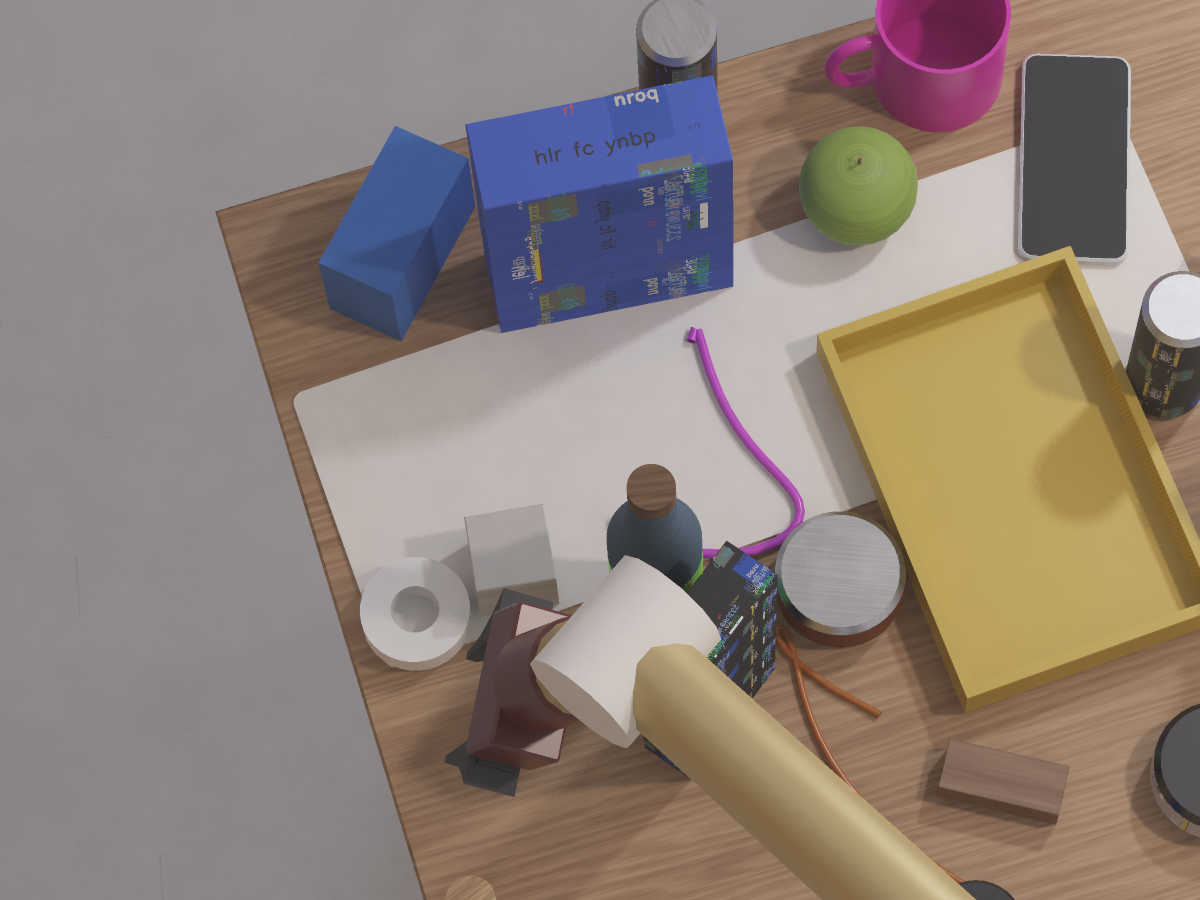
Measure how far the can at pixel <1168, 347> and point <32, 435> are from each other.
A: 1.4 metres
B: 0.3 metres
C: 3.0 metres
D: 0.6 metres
A
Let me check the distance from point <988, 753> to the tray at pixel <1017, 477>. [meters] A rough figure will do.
0.2 metres
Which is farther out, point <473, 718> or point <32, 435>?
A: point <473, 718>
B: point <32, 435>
B
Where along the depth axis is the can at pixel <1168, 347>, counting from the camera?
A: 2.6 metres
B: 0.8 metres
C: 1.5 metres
A
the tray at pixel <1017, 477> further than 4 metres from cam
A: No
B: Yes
A
